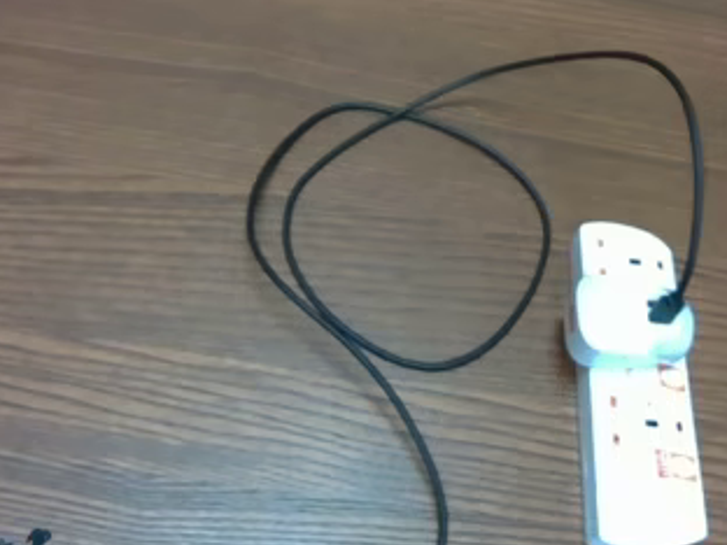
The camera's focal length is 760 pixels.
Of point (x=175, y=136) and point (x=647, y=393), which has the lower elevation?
point (x=175, y=136)

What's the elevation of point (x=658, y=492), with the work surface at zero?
2.5cm

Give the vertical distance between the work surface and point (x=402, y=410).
1.7cm

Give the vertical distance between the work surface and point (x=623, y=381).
2.5cm

